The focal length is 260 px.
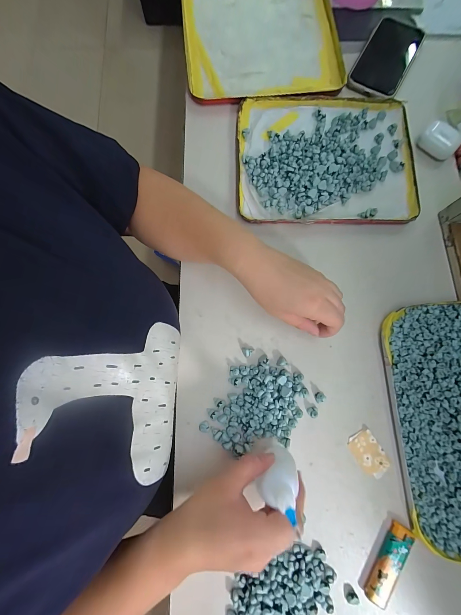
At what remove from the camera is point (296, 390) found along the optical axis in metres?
0.308

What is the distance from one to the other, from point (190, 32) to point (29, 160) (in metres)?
0.460

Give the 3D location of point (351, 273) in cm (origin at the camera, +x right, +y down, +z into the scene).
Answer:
(16.2, -4.6, 34.6)

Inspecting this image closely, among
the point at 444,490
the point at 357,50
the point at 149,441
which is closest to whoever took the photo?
the point at 149,441

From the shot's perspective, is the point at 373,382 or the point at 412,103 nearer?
the point at 373,382

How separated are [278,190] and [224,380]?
0.266 meters

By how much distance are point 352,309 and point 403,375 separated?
0.316 feet

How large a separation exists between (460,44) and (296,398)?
2.131 feet

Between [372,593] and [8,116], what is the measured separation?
52.9 cm

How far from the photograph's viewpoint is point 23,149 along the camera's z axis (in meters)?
0.178

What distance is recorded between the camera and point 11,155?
6.72 inches

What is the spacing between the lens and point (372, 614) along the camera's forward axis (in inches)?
10.69

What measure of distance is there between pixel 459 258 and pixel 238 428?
35.9 cm

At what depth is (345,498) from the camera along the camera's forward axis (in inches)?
11.65

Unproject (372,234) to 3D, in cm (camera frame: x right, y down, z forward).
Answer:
(19.6, -10.0, 35.8)

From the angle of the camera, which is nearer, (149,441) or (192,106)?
(149,441)

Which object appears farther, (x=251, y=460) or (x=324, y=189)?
(x=324, y=189)

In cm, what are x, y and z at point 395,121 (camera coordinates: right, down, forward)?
(24.8, -27.9, 38.9)

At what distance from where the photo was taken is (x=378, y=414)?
309 millimetres

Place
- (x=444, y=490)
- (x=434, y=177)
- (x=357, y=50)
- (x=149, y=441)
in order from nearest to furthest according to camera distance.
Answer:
(x=149, y=441) < (x=444, y=490) < (x=434, y=177) < (x=357, y=50)

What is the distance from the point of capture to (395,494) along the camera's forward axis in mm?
295

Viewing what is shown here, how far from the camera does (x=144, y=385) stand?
23.4 cm

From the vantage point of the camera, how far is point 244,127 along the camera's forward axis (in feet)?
1.255
